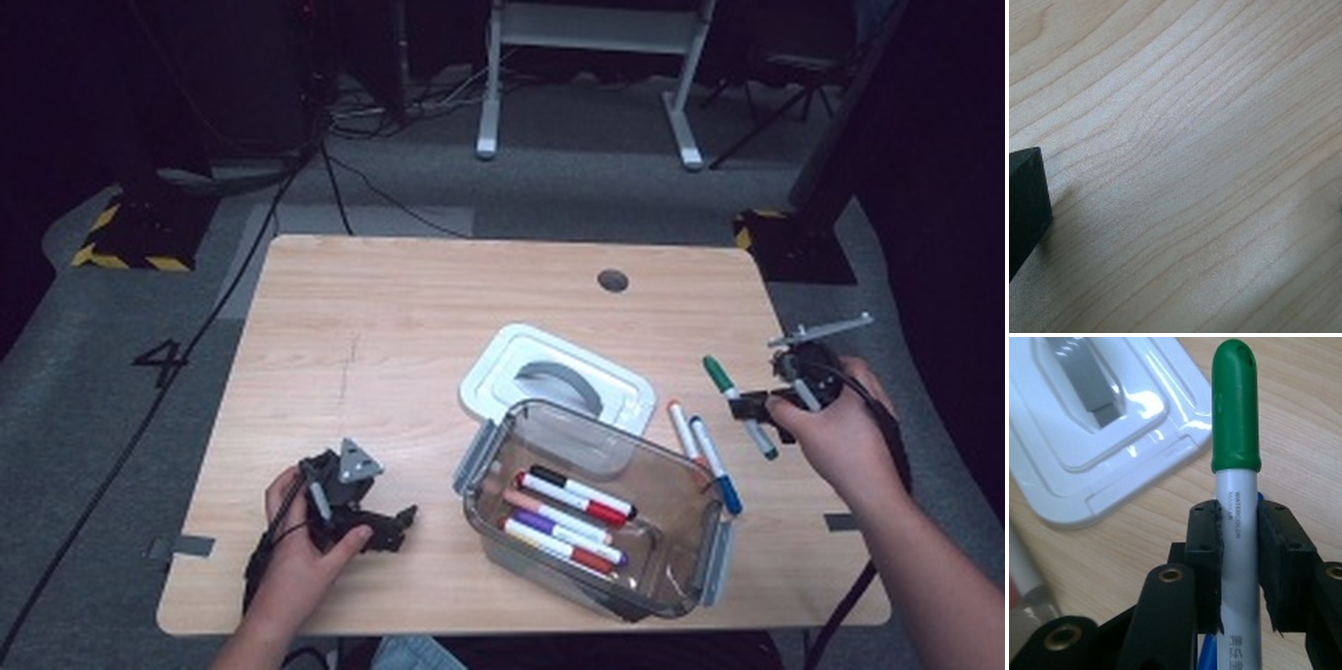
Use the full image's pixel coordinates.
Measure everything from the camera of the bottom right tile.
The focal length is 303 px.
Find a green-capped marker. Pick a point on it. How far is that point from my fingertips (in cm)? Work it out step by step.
Where the fingertips would meet: pixel (1236, 520), depth: about 11.2 cm
Green-capped marker: pixel (1235, 405), depth: about 10.2 cm
Ahead = object depth - fingertip depth = 10.2 - 11.2 = -1.0 cm
Right of the fingertips: about -0.1 cm
Down from the fingertips: about -4.0 cm
Total distance = sqrt(ahead^2 + right^2 + down^2) = sqrt((-1.0)^2 + (-0.1)^2 + (-4.0)^2) = 4.1 cm
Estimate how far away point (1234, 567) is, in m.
0.093
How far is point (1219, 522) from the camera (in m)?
0.096
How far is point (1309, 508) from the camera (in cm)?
22.1
